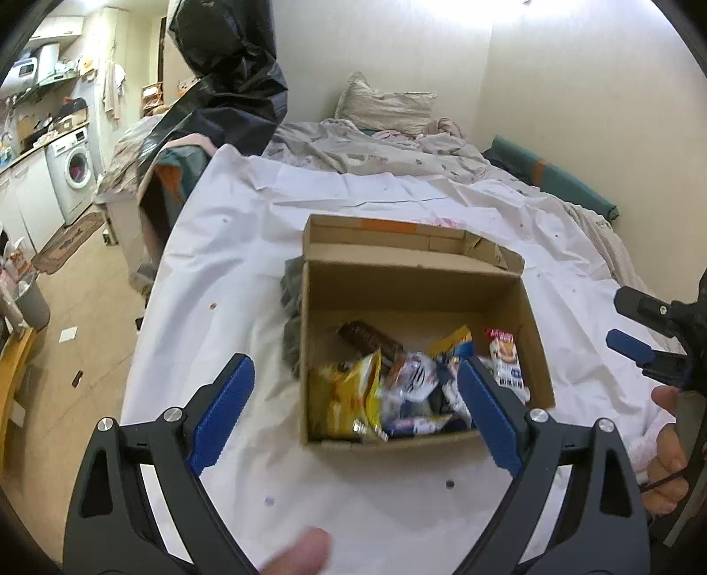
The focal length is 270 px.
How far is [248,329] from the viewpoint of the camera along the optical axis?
1.193 feet

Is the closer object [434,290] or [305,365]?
[305,365]

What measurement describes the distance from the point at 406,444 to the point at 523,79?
1.877 metres

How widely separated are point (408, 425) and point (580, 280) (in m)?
0.647

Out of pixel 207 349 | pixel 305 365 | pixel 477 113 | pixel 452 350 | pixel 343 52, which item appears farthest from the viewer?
pixel 477 113

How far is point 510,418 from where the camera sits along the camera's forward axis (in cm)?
6.8

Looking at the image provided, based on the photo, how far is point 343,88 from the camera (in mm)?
1312

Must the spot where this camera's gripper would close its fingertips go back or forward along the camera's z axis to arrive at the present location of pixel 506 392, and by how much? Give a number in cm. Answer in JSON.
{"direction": "back", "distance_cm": 4.9}

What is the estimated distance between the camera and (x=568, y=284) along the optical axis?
1.731 ft

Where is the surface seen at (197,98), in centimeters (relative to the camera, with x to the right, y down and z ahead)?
(-49.0, -57.4, 59.4)

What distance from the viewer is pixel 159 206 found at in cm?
44.3

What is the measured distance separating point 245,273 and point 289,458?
309 mm

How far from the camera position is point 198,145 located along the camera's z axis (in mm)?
433

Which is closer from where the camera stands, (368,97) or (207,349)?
(207,349)

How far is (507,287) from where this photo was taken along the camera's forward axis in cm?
34.0

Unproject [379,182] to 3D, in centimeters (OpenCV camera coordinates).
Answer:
(8.0, -33.7, 85.9)

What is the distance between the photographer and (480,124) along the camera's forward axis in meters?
1.533

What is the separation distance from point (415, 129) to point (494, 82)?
2.395 ft

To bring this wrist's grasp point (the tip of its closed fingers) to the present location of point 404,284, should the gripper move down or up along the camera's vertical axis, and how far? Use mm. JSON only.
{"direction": "up", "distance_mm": 34}

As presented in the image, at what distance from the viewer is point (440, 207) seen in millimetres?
755

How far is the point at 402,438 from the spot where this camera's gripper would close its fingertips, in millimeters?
166

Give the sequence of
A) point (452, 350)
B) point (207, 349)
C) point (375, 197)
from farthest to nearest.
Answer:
point (375, 197) → point (207, 349) → point (452, 350)

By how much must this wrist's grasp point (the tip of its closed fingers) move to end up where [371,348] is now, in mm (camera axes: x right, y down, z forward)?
(19, 40, 175)

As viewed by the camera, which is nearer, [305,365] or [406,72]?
[305,365]

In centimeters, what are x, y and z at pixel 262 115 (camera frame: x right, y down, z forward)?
(-26.8, -48.5, 64.5)

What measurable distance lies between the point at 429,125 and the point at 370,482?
1712 millimetres

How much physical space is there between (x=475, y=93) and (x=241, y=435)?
7.034ft
